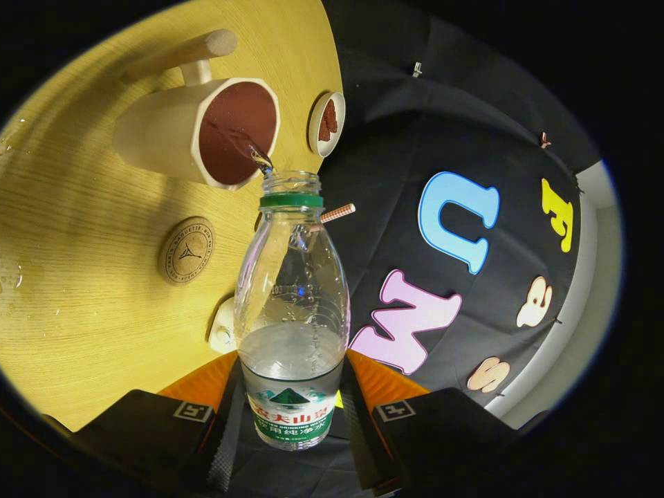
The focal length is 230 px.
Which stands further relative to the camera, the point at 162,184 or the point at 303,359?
the point at 162,184

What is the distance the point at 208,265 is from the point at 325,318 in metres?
0.250

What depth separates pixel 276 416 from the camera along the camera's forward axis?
0.091 metres

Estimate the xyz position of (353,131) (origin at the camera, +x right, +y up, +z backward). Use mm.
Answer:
(93, 484, -712)

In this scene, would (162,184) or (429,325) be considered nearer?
(162,184)

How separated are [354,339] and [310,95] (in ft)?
2.562

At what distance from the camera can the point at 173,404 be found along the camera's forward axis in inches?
1.97

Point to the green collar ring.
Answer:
(291,201)

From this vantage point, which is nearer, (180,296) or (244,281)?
(244,281)

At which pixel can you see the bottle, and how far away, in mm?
[291, 311], 93 mm

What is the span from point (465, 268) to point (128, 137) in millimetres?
834

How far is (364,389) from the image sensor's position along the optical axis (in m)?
0.088

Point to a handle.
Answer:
(196, 59)

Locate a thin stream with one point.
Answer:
[254,153]

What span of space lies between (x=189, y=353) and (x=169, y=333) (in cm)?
9.2

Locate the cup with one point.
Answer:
(199, 131)

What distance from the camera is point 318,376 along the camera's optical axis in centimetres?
9.5

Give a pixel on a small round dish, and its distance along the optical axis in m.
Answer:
[326,124], 0.494 m

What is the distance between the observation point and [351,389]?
0.091 metres

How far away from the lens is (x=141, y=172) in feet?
0.429

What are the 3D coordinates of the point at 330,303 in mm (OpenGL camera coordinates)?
(0, -28, -100)

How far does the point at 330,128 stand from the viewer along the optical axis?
0.522 metres

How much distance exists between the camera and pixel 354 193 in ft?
2.288
